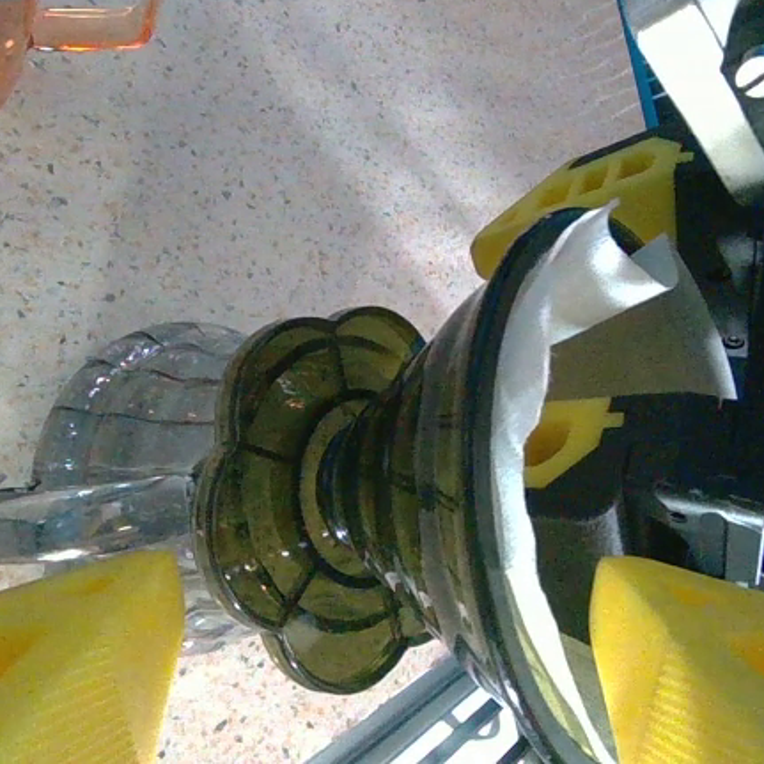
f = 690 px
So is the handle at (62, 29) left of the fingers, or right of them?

left

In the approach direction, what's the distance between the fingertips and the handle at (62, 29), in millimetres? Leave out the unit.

168

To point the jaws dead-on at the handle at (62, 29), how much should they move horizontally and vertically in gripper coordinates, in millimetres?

left: 104 and up: 61

